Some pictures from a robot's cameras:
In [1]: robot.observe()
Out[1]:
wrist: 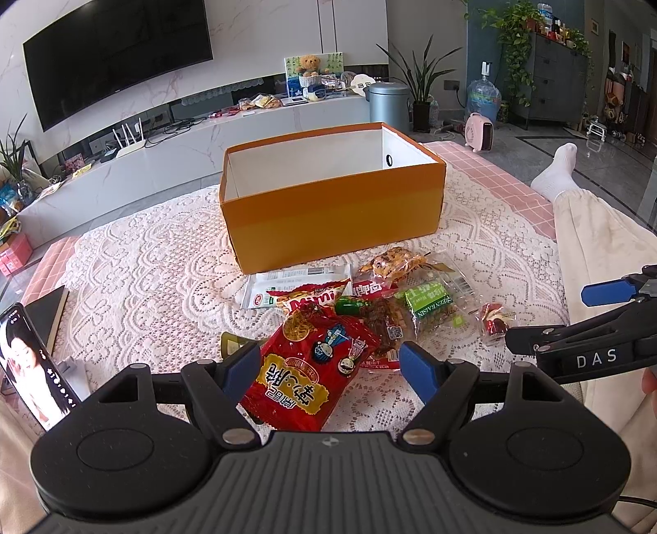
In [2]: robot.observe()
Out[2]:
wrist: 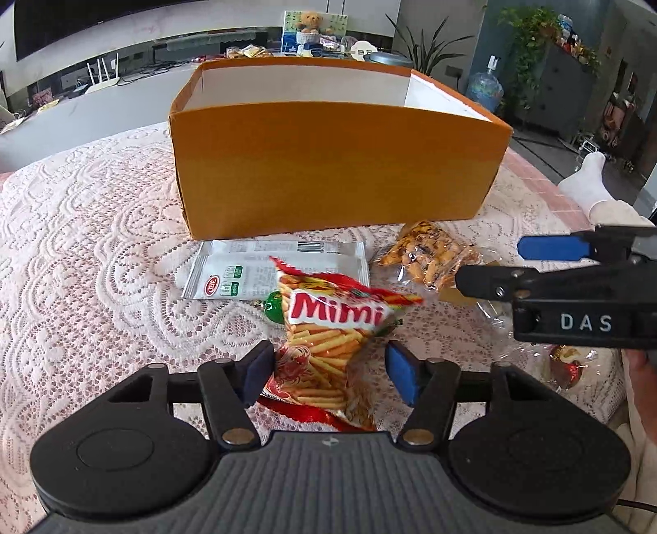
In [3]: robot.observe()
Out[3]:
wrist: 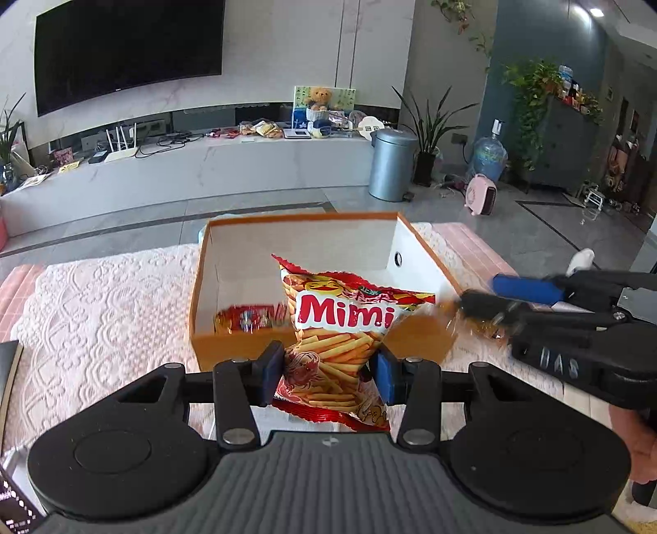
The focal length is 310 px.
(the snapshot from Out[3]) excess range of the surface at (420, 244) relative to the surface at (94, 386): 5.3 in
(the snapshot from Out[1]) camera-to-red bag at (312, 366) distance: 9.8 in
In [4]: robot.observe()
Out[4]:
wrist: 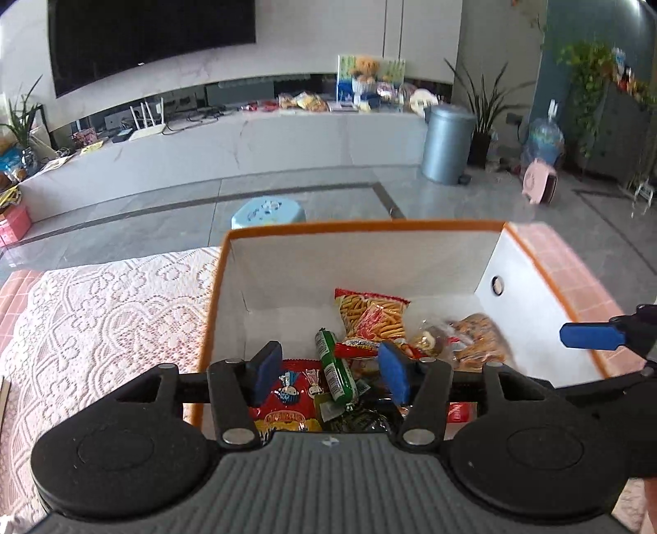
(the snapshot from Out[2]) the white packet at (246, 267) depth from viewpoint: 8.6 in
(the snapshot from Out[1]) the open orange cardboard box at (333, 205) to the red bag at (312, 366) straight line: 7.9 in
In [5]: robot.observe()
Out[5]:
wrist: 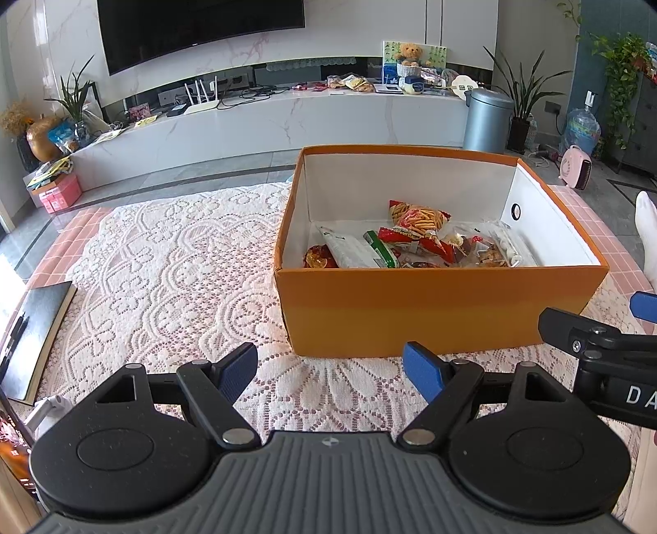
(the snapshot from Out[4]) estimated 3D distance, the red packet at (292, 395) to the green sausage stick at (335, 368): 1.8 in
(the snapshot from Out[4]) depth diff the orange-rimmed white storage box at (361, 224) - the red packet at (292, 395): 1.5 in
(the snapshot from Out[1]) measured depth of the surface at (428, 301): 11.8 in
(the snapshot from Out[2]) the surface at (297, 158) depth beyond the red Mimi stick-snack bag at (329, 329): 3.1 in
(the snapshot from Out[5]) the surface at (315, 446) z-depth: 2.3 in
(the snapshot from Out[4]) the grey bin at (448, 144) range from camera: 53.8 in
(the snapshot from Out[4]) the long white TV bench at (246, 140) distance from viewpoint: 54.6 in
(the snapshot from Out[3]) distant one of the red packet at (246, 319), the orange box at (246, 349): the red packet
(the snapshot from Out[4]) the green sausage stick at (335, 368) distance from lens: 10.1 in
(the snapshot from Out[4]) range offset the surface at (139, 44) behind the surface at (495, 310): 26.9 in
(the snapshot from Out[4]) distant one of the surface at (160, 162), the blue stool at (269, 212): the surface at (160, 162)
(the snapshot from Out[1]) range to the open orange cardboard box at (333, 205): 14.6 in
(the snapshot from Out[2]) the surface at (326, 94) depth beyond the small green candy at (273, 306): 7.0 in
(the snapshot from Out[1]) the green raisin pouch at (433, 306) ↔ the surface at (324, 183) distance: 7.2 in
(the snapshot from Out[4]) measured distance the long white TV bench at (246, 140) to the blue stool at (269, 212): 25.1 in
